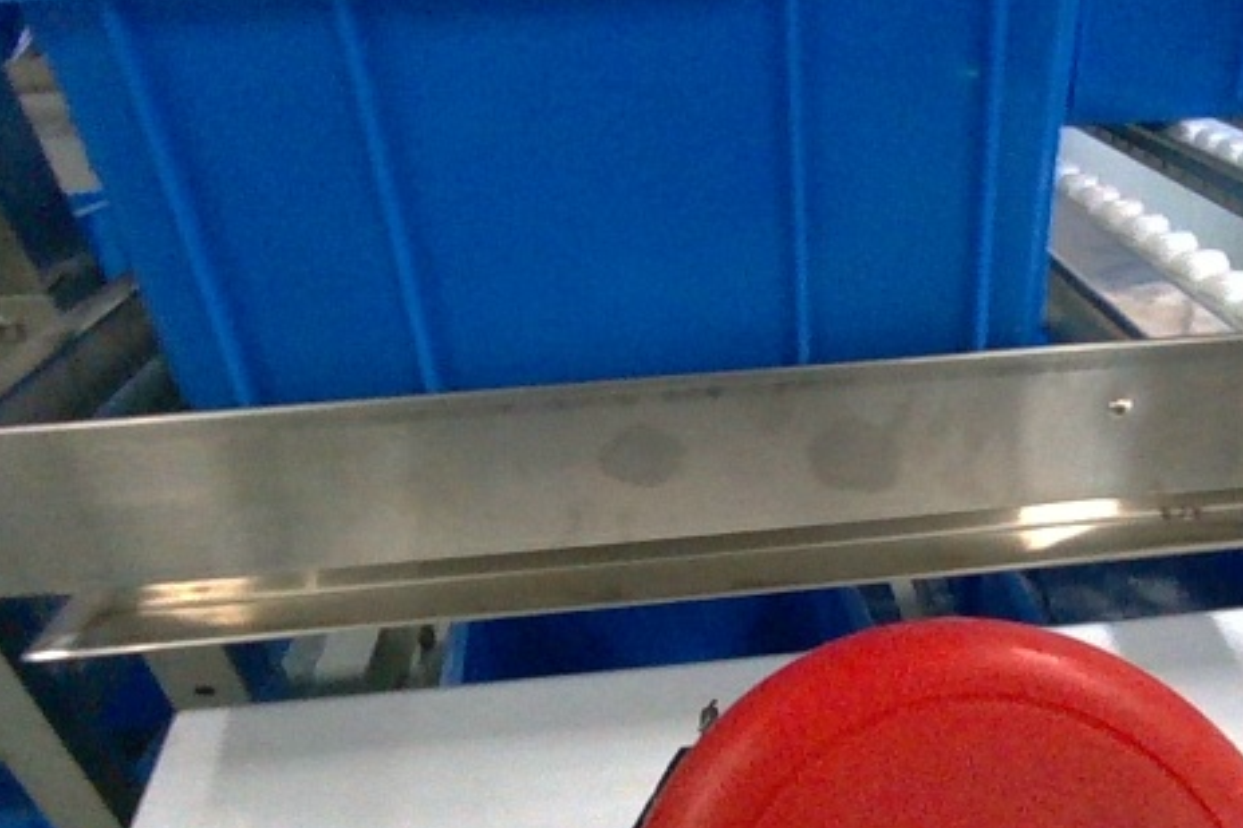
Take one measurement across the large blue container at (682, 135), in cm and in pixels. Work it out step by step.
Actual size ~ 31.1 cm
Endpoints: (104, 175), (1061, 110)
Apparent size = sqrt((1061 - 104)**2 + (175 - 110)**2) = 959 px
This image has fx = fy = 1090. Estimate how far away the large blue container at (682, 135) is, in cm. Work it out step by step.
Distance = focal length * actual size / apparent size = 1090 * 31.1 / 959 = 35.3 cm
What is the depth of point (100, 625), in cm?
43.4
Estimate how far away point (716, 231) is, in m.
0.37
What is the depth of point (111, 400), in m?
0.43
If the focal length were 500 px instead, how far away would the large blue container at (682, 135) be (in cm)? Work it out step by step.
Distance = focal length * actual size / apparent size = 500 * 31.1 / 959 = 16.2 cm
